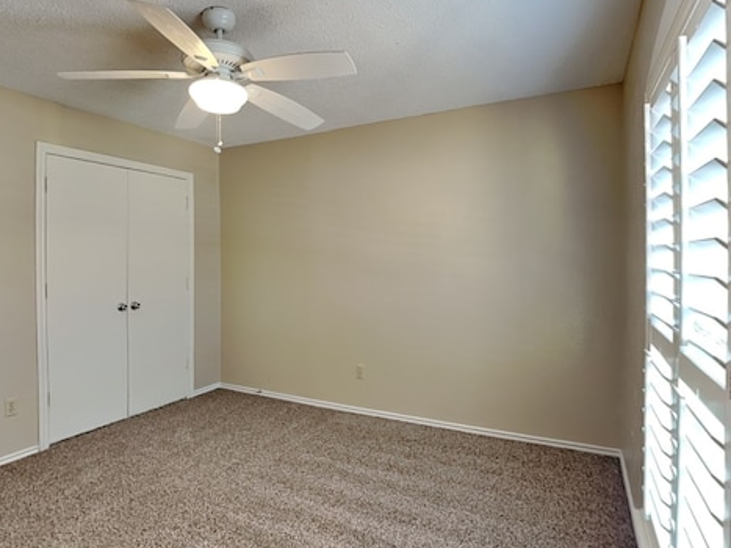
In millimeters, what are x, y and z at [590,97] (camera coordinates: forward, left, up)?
(2867, -1455, 1142)

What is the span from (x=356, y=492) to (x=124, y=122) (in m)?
3.22

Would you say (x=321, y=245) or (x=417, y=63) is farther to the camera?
(x=321, y=245)

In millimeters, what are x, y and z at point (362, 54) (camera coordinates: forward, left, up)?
(2324, 18, 1168)

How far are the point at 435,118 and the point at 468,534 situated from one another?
269 centimetres

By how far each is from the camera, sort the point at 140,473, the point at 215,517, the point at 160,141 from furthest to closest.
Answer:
the point at 160,141 → the point at 140,473 → the point at 215,517

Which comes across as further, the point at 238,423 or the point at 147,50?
the point at 238,423

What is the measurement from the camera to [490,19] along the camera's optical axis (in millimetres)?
1985

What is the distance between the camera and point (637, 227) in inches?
83.5

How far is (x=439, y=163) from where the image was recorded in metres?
3.34

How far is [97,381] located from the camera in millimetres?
3367

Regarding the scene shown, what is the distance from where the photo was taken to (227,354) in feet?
14.4

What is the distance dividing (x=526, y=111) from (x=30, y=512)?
3727 millimetres

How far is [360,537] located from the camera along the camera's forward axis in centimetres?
211

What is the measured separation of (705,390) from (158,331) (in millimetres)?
3795

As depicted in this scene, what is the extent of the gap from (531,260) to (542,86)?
1133 millimetres

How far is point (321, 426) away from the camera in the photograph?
3.44 meters

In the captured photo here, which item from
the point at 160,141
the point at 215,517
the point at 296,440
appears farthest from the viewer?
the point at 160,141

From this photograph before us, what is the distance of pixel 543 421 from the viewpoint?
10.2 ft

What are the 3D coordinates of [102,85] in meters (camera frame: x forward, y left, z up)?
(2.71, 1.64, 1.18)

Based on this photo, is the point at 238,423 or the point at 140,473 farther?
the point at 238,423

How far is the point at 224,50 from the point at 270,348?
285 cm

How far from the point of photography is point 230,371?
4389mm
